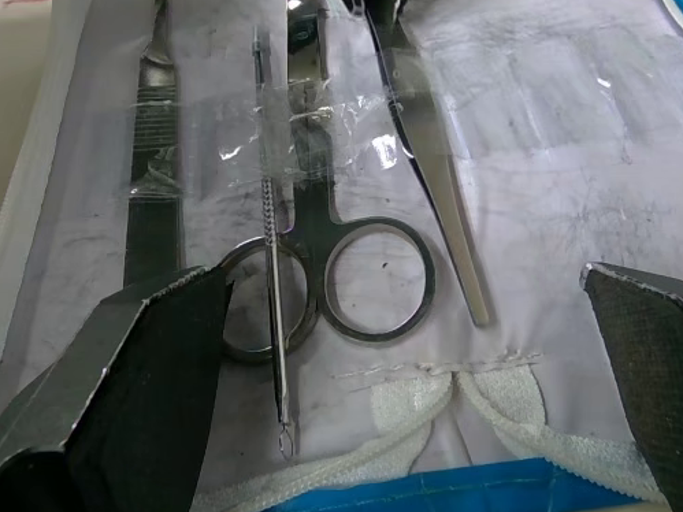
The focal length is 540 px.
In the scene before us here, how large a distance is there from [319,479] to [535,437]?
3.6 centimetres

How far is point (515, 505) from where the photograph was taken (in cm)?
8.2

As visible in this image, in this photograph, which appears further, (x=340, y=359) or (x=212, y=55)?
(x=212, y=55)

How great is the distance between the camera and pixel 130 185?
121mm

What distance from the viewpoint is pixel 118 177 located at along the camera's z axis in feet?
0.403

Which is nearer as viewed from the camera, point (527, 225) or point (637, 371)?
point (637, 371)

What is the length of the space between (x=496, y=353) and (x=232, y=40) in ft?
0.360

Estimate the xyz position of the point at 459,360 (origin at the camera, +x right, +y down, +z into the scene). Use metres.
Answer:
(0.021, 0.018, 0.094)

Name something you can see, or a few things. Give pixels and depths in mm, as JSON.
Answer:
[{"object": "thin probe", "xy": [271, 267], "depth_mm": 107}, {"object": "scalpel handle", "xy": [153, 171], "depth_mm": 122}]

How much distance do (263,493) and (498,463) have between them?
3.8 cm

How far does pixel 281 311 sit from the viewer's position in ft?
0.334

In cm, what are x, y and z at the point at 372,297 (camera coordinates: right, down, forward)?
(0.6, 0.8, 10.4)

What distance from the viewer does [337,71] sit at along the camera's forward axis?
13.8cm

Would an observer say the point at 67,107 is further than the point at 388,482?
Yes

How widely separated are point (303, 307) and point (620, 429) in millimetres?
58

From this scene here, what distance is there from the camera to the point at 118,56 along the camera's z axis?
0.494ft

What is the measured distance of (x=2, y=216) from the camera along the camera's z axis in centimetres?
11.6

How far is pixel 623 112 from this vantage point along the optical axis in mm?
123
